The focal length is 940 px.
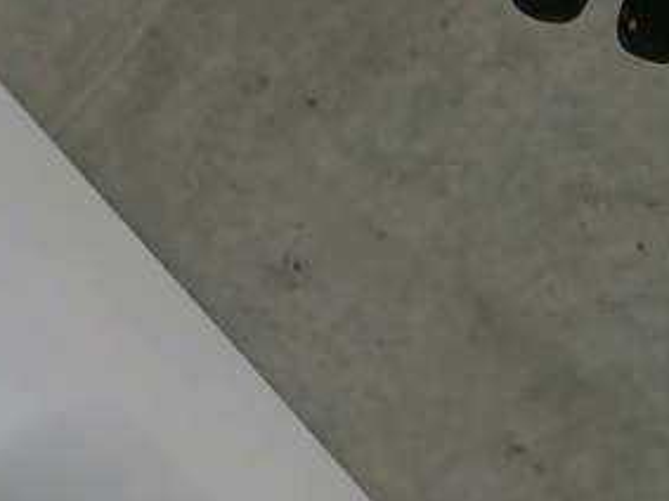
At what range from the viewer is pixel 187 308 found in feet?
2.257

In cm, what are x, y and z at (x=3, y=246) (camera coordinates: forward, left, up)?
(55.9, 20.3, 0.2)

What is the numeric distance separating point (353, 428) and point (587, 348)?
17.7 centimetres

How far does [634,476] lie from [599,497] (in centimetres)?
2.8

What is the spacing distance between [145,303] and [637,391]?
0.339m

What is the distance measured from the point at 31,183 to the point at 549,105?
35.5cm

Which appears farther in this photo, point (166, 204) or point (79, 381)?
point (166, 204)

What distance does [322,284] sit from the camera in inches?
26.80

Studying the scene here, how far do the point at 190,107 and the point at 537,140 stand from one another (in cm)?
25.0

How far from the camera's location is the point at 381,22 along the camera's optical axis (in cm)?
64.3

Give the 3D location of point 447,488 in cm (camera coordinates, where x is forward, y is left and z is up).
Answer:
(67.8, -8.1, -17.2)

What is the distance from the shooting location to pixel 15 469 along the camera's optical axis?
17.37 inches

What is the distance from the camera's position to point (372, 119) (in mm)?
654

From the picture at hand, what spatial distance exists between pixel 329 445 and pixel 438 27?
0.310 meters

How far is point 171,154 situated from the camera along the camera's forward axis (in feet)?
2.288

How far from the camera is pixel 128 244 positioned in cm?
68.7

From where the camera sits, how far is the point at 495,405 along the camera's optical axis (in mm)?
660

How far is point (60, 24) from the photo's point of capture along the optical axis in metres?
0.706

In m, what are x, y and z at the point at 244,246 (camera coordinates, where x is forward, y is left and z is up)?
(0.692, 0.067, 0.003)
